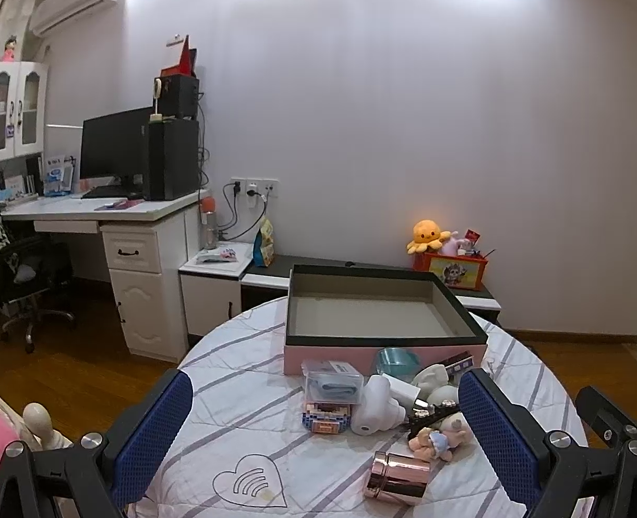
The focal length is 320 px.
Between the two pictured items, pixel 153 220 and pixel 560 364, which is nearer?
pixel 153 220

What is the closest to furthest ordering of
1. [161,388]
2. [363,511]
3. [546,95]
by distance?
[161,388] → [363,511] → [546,95]

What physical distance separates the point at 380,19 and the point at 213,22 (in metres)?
0.861

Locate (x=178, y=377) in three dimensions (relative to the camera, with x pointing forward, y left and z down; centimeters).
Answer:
(9.8, 4.8, 4.0)

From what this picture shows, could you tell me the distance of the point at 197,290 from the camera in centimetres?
138.2

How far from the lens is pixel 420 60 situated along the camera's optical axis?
1307 millimetres

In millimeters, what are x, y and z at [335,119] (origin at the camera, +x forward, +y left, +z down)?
(1451, -81, -671)

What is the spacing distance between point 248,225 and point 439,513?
1566 millimetres

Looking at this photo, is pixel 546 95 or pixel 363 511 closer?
pixel 363 511

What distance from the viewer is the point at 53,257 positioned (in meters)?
1.408

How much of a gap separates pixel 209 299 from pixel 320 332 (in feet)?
3.411

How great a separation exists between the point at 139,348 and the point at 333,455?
1426 millimetres

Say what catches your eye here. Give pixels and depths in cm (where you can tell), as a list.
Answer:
- pig figurine (436, 439): 27.1 cm
- monitor (115, 149): 140.9 cm
- rose-gold cylinder (397, 475): 22.1 cm
- clear case (332, 387)
- chair (27, 268)
- white bottle (376, 408): 29.7 cm

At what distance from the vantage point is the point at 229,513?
202 mm

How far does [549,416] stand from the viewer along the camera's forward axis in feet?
1.000

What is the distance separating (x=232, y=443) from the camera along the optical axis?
0.910 feet

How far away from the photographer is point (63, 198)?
1.493 m

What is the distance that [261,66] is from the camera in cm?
138.2
